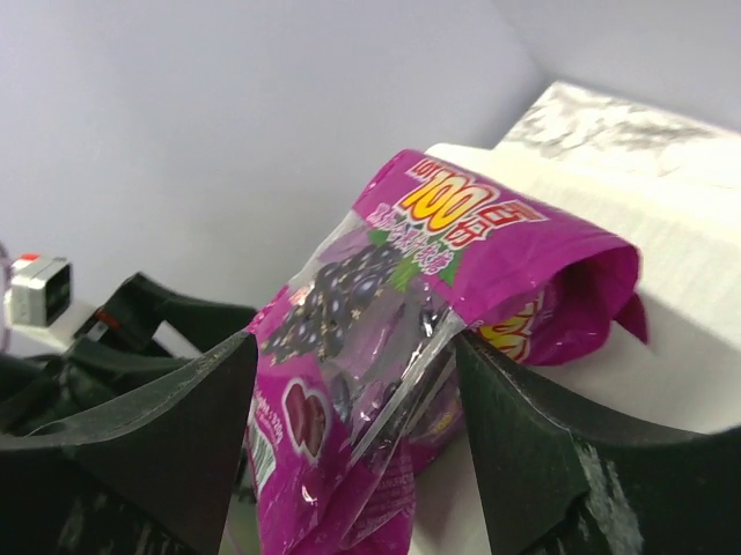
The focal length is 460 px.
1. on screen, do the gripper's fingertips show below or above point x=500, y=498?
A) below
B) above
B
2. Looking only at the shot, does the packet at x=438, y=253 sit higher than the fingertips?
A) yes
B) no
A
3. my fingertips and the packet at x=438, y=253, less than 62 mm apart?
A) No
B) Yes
B
